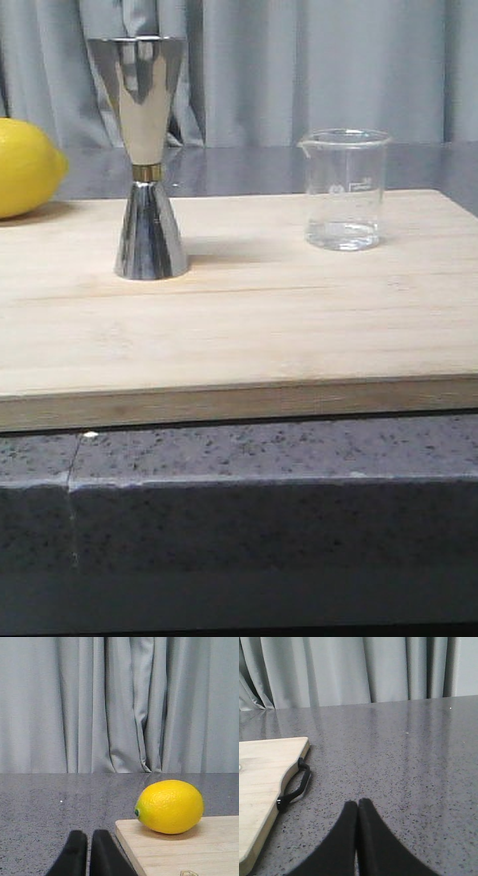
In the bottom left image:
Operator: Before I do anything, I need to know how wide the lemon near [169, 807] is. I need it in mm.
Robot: 78
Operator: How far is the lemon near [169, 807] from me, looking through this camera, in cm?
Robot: 36.3
